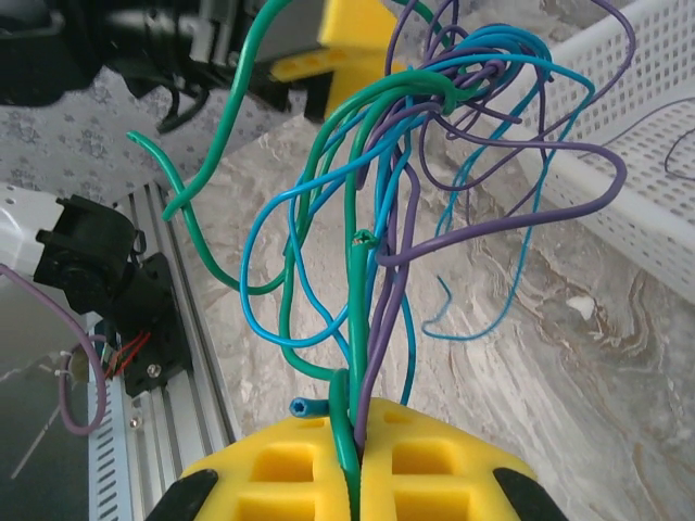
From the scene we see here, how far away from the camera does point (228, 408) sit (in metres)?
0.378

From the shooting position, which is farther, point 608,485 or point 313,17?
point 608,485

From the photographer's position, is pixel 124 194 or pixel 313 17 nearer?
pixel 313 17

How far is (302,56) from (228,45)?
0.041 metres

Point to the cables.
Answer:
(369, 217)

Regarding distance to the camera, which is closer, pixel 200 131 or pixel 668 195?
pixel 668 195

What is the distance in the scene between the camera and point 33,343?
0.526 metres

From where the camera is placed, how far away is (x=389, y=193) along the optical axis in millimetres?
94

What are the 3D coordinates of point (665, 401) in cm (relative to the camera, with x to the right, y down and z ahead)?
(20.5, 9.1, 27.3)

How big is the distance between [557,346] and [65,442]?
0.465 m

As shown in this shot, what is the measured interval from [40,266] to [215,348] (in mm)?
169

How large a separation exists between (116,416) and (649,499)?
0.438 meters

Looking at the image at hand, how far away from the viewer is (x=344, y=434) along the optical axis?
0.072m

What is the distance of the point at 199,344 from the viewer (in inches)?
17.31

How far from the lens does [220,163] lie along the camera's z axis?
668mm

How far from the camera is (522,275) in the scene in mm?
366

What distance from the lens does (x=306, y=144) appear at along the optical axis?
0.619 meters

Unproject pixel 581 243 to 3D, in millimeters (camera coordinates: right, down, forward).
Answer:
(202, -15, 366)
